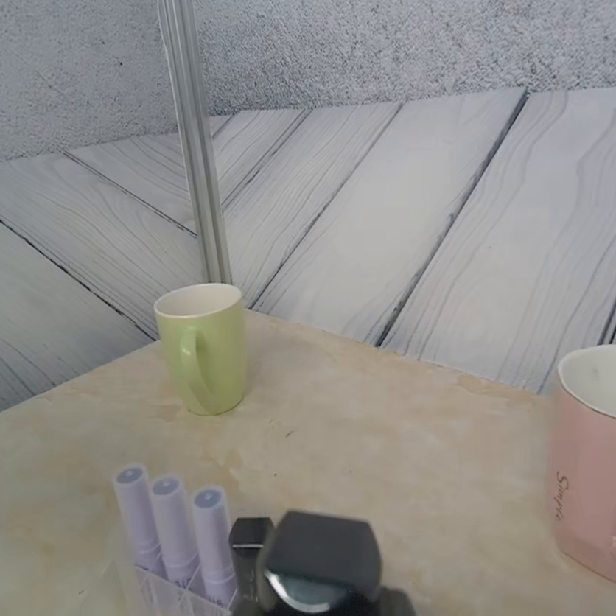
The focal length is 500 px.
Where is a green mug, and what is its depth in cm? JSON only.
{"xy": [214, 382], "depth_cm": 44.0}
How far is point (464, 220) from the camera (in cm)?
47.9
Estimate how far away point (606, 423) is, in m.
0.243
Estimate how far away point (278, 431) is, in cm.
42.1
